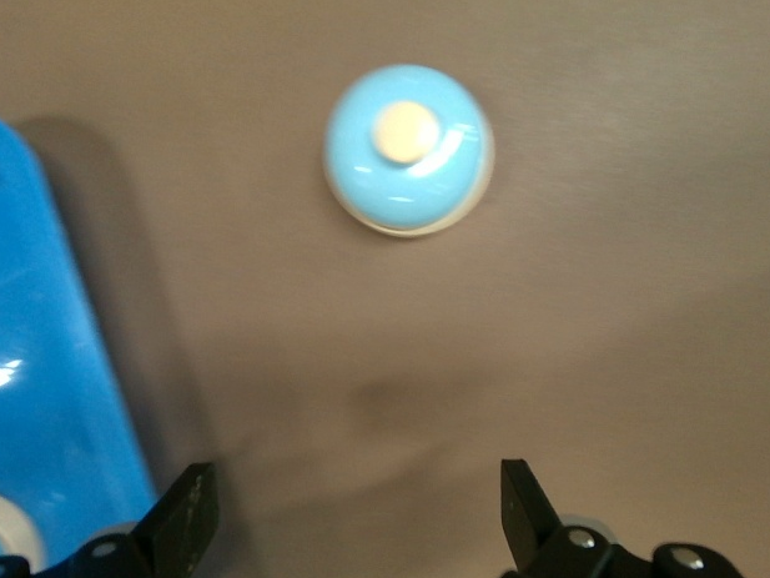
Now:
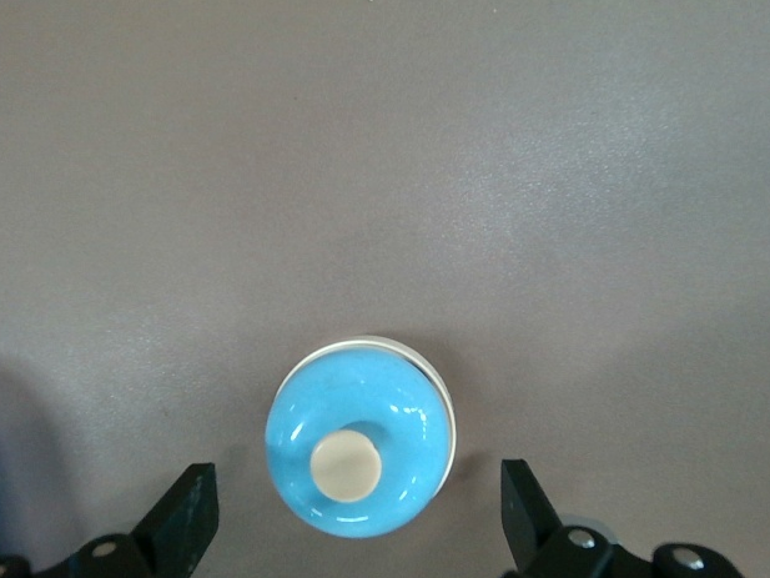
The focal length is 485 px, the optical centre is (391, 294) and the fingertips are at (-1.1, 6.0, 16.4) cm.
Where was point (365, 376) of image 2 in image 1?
[418, 81]
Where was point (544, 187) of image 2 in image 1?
out of view
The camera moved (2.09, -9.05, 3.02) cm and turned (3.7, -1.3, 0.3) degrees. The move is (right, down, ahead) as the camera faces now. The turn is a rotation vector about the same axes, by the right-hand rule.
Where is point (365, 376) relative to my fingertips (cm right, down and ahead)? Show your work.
In image 1: (418, 81)
Lens distortion: small
With the camera's turn undone = (418, 81) rotated by (-3.7, 1.3, -0.3) degrees = (427, 117)
Parallax in y = 117 − 376 = -259 px
Pixels from centre = 117 − 294 = -177 px
Depth = (focal length × move down − pixels from centre × move ahead) ÷ parallax = (485 × (-9.05) − (-177) × 3.02) ÷ (-259) = (-4389.25 − (-534.54)) ÷ (-259) = -3854.71 ÷ (-259) = 14.9 cm
Right of the camera = (x − centre x) × depth ÷ focal length = (365 − 391) × 14.9 ÷ 485 = -0.8 cm
Down from the camera = (y − centre y) × depth ÷ focal length = (376 − 294) × 14.9 ÷ 485 = 2.5 cm
From the fingertips = (right, down, depth) − fingertips = (-0.8, 2.5, 14.9) − (-1.1, 6.0, 16.4) = (0.3, -3.5, -1.5) cm
Would closing now pinch that exact spot? no
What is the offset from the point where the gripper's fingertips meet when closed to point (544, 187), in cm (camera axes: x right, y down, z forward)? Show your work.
In image 1: out of view, so can't triangulate
Depth ≈ 16.8 cm
Right of the camera = (x − centre x) × depth ÷ focal length = (544 − 391) × 16.8 ÷ 485 = 5.3 cm
Down from the camera = (y − centre y) × depth ÷ focal length = (187 − 294) × 16.8 ÷ 485 = -3.7 cm
From the fingertips = (right, down, depth) − fingertips = (5.3, -3.7, 16.8) − (-1.1, 6.0, 16.4) = (6.4, -9.7, 0.4) cm
Would closing now pinch that exact spot? no
